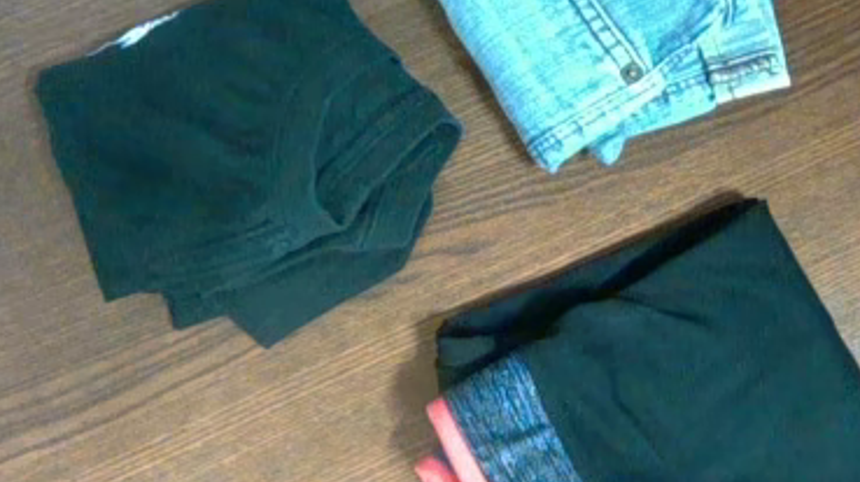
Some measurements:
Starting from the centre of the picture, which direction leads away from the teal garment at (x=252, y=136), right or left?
right
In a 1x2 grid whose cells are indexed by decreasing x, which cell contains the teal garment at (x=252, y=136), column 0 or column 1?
column 1
